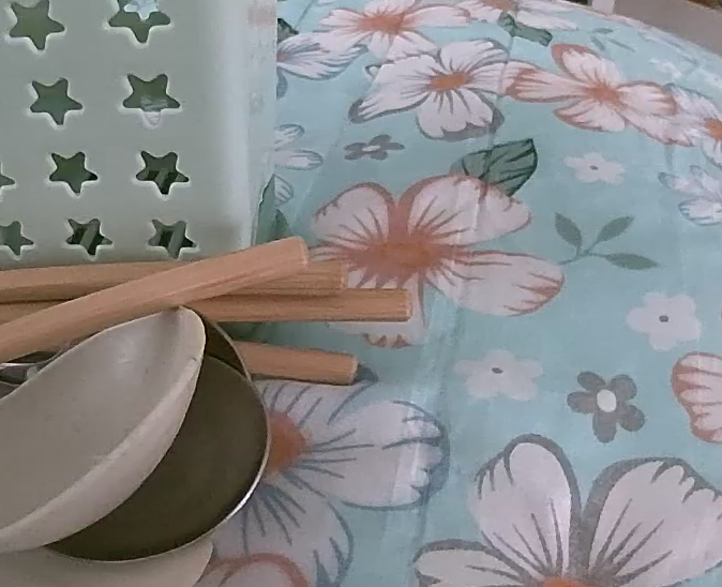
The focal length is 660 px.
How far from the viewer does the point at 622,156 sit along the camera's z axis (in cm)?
20.1

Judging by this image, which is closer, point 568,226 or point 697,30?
point 568,226

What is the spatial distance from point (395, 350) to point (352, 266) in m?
0.031

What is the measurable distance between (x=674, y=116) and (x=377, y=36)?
12.2 centimetres

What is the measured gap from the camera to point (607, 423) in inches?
4.98

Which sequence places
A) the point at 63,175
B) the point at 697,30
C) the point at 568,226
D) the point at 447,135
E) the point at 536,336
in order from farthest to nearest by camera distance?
1. the point at 697,30
2. the point at 447,135
3. the point at 568,226
4. the point at 536,336
5. the point at 63,175

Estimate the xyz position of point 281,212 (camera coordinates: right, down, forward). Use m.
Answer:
(-0.021, -0.022, 0.180)

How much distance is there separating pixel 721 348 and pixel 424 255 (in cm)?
7.6

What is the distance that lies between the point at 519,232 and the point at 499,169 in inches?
1.17

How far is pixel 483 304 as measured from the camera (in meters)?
0.151

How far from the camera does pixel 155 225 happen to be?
130 millimetres

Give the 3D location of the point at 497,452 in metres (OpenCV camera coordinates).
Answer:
(0.026, 0.029, 0.121)

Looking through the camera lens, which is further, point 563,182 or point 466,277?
point 563,182

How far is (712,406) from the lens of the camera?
13.0 cm

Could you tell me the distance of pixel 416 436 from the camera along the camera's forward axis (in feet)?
0.406

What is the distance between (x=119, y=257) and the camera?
0.135 m

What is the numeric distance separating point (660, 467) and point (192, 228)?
10.4 centimetres

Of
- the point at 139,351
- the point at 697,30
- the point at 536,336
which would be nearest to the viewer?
the point at 139,351

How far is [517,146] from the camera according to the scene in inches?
7.91

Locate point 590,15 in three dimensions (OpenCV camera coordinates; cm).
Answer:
(11.5, -14.7, 30.4)

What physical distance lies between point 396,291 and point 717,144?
0.558 ft

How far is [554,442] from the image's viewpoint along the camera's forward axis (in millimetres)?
123

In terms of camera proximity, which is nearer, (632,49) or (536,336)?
(536,336)
